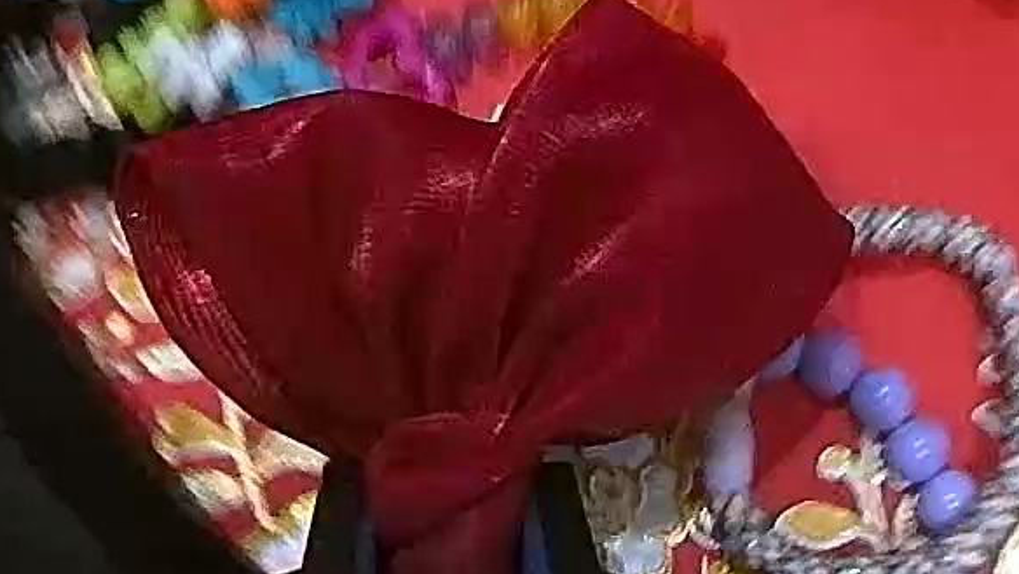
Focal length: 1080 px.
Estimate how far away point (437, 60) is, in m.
0.175
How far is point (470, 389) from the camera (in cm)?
11.9
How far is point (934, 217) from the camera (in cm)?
15.2
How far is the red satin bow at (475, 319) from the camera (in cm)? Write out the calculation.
True size: about 6.9 cm
Edge pixels: (310, 444), (758, 107)
Apparent size = sqrt((758 - 310)^2 + (444 - 107)^2) = 561 px
Depth = focal length * true size / apparent size = 1080 * 6.9 / 561 = 13.3 cm
